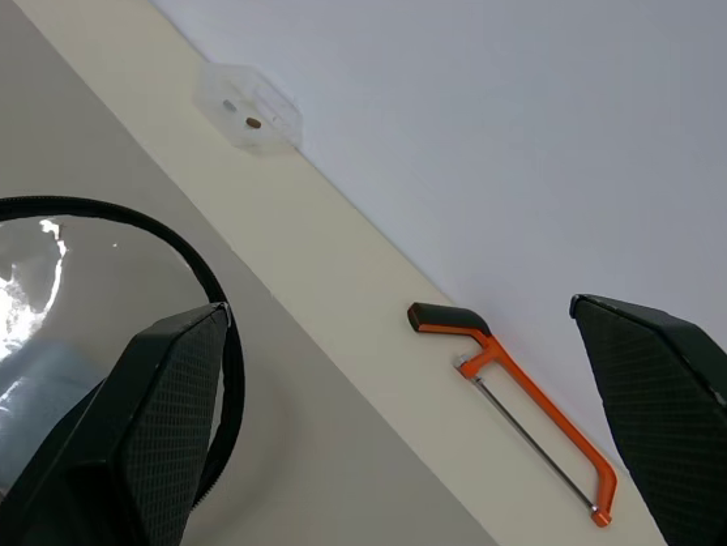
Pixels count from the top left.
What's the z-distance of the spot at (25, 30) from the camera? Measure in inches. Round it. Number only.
21
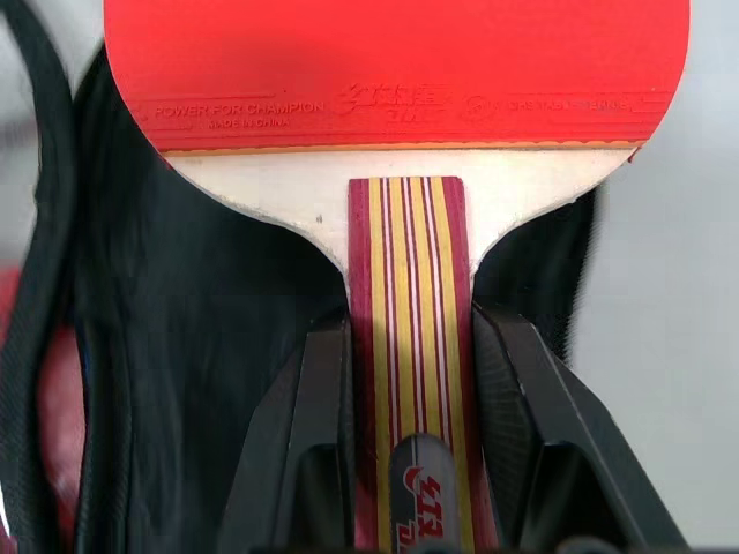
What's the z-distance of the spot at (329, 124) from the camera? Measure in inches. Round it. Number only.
4
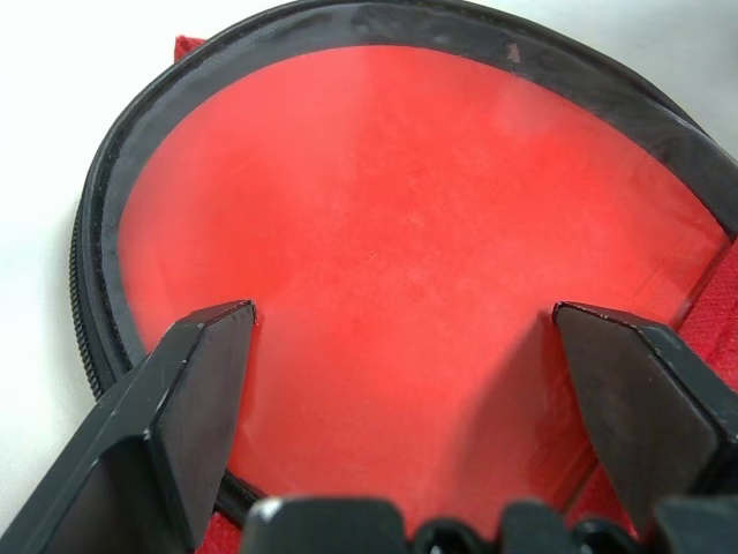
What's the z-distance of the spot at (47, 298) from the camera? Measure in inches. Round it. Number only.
5
